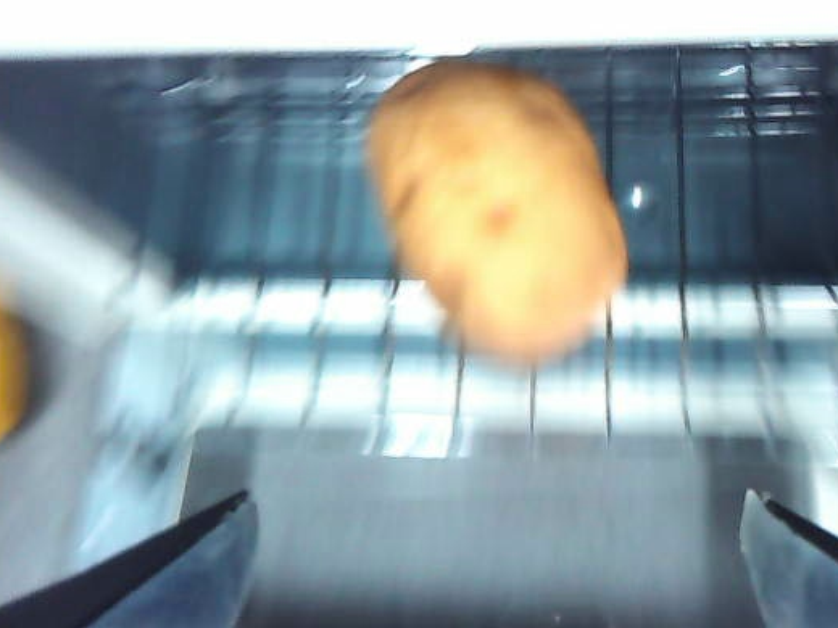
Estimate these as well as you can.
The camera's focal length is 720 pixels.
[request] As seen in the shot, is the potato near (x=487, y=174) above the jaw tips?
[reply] Yes.
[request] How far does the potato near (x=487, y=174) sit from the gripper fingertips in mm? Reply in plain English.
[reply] From the fingertips, the distance to the potato near (x=487, y=174) comes to 87 mm.
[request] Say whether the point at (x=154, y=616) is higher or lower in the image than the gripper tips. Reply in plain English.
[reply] The point at (x=154, y=616) is lower in the image.
